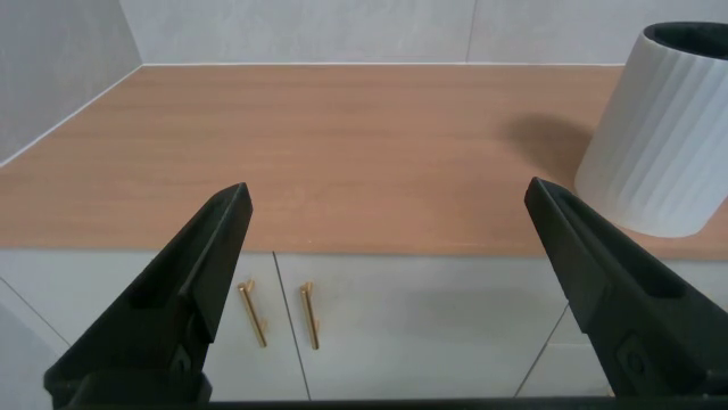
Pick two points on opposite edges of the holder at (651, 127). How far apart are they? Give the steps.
True span: about 22.7 cm
Endpoints: (651, 25), (651, 235)
Span in the image = 235 - 25 = 210 px
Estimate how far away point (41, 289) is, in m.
0.484
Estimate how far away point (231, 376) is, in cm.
69.6
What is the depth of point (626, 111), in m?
0.387
